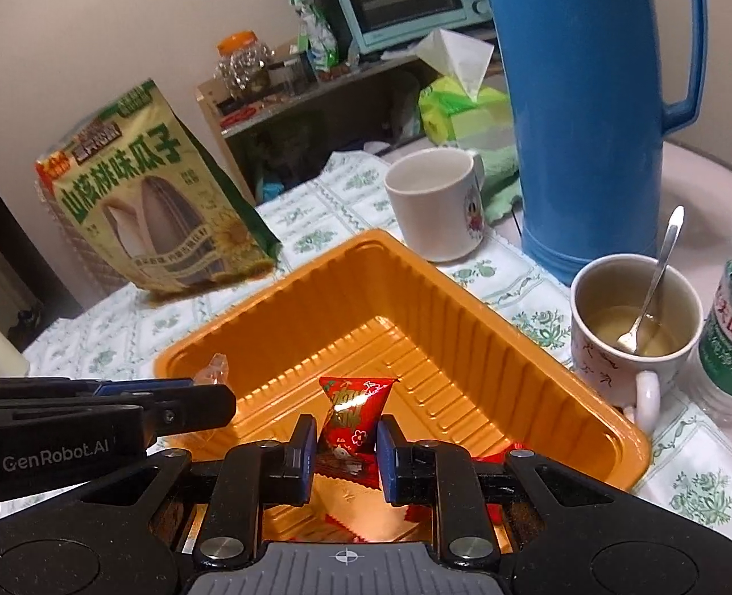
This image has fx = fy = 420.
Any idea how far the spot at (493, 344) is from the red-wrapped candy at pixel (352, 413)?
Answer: 130 mm
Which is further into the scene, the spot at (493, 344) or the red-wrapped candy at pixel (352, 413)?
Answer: The spot at (493, 344)
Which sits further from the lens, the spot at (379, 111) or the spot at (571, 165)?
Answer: The spot at (379, 111)
